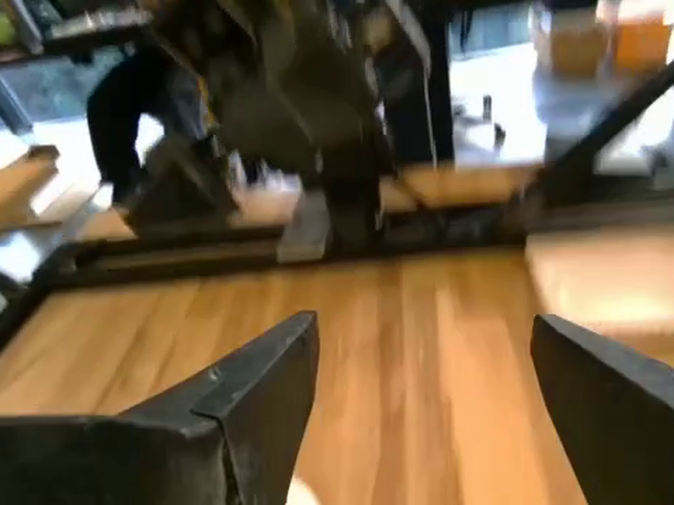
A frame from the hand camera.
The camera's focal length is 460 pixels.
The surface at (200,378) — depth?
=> 7 cm
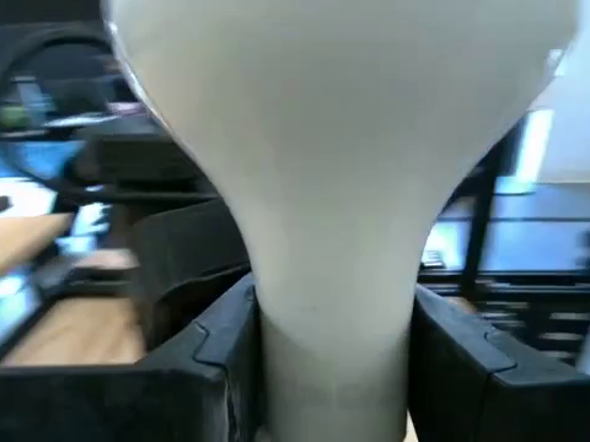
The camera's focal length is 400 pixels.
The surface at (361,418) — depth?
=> 8 cm
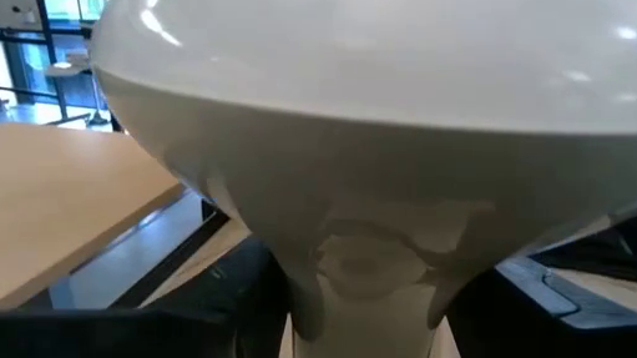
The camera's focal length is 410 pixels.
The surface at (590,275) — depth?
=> 60 cm
